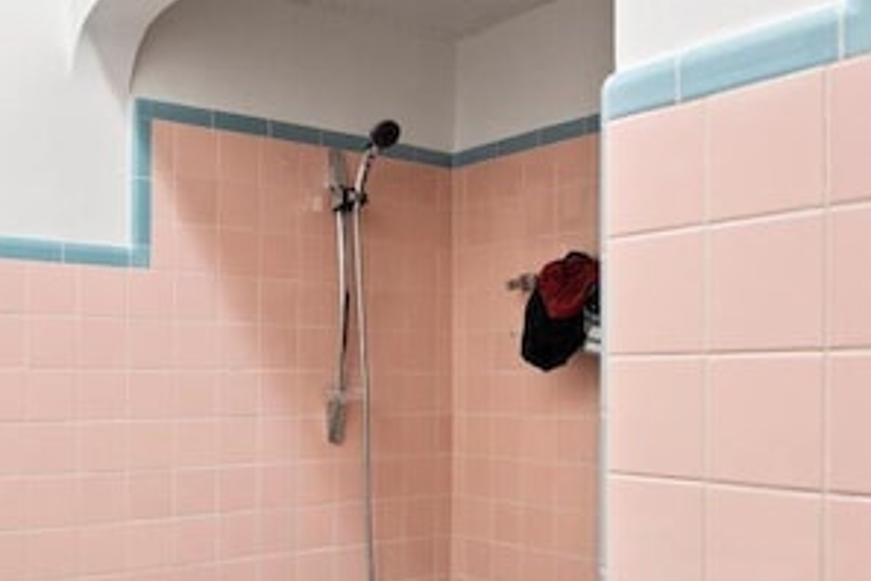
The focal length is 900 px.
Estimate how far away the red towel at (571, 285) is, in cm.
217.0
